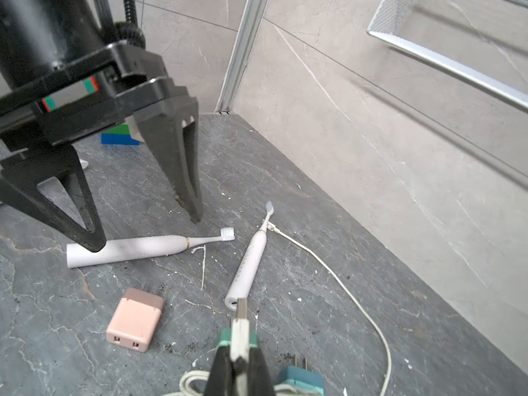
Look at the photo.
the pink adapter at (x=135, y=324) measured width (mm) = 41
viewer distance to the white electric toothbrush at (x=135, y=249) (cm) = 29.4
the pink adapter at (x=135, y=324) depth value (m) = 0.236
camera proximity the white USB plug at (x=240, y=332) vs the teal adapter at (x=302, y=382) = white USB plug
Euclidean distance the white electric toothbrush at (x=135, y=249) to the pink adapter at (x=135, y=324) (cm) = 8.5
